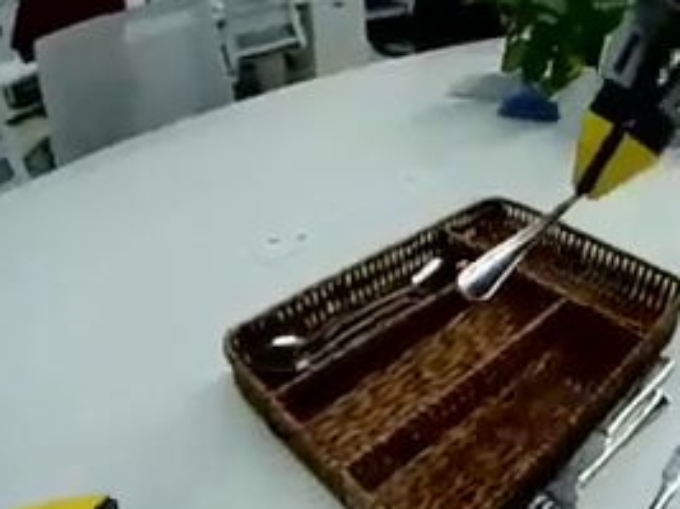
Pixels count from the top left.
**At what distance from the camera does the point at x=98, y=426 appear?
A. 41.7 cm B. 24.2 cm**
A

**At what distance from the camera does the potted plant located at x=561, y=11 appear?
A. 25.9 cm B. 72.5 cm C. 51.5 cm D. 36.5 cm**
B

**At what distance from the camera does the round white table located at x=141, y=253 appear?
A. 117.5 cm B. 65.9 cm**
B

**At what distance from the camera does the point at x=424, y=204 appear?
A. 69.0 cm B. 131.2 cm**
A

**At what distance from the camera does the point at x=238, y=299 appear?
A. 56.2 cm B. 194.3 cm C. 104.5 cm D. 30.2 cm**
A

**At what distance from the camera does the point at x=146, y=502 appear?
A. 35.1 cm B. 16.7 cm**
A

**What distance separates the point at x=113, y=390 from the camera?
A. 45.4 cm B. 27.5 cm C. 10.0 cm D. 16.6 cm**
A

